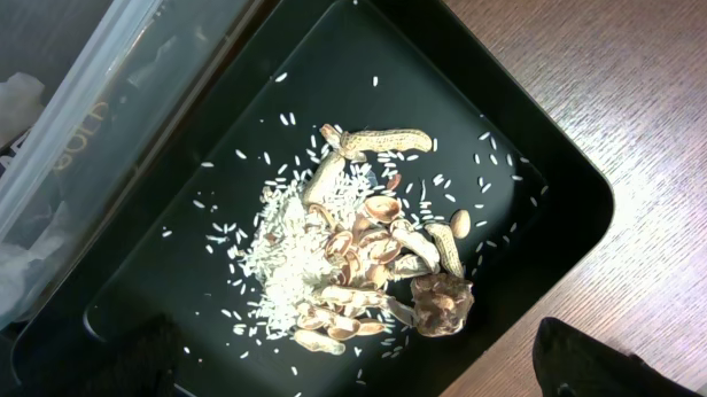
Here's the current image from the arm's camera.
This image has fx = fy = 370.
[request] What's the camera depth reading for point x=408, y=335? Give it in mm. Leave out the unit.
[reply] 237
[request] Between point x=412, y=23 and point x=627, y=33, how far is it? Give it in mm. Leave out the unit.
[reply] 125
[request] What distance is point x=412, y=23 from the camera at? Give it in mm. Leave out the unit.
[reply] 186
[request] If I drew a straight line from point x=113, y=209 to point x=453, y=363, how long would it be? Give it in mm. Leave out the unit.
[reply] 203
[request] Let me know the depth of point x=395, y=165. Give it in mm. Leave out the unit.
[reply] 211
